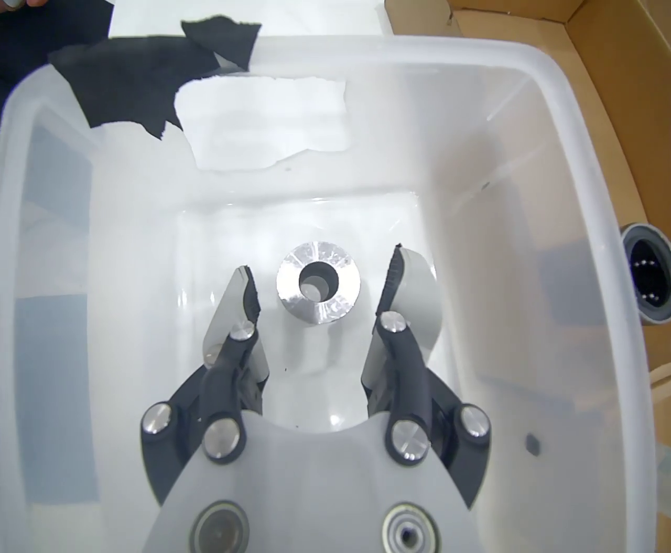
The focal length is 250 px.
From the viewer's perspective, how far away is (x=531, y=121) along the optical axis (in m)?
0.094

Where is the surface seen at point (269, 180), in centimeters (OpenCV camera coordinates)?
(-3.5, -5.1, 15.2)

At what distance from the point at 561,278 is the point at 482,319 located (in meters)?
0.055

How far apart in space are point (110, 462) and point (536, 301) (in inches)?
9.34

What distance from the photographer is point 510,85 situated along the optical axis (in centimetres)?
9.5

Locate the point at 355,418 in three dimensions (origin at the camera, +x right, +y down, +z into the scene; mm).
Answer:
(18, 95, 151)

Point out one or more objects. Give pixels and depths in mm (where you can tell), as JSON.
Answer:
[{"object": "torn white label", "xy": [262, 122], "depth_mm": 107}, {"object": "clear plastic bin", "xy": [576, 157]}, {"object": "silver metal ring", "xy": [318, 285]}]

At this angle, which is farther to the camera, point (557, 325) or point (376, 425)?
point (557, 325)

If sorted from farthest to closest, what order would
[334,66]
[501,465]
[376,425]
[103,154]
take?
[501,465]
[103,154]
[334,66]
[376,425]

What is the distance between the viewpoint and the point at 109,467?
131mm

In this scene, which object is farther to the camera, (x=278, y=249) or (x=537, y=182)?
(x=278, y=249)

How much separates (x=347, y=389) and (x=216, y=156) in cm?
15.1

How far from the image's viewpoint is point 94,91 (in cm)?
8.1

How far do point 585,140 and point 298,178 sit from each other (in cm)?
13.3

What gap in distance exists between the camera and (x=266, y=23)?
202 mm

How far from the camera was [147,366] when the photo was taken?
0.144 metres

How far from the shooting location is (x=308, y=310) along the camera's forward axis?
111 millimetres

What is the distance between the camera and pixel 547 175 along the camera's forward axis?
0.091 metres
